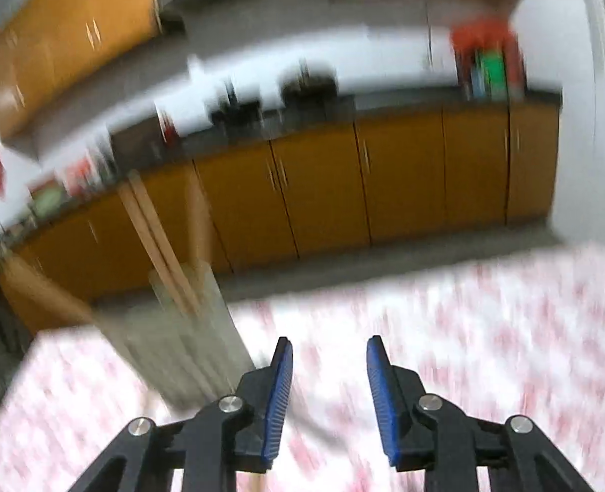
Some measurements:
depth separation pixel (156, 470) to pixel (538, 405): 152 mm.
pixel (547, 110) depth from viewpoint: 1114 mm.
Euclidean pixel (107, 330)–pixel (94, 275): 1863 mm.
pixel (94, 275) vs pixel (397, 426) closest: Pixel (397, 426).
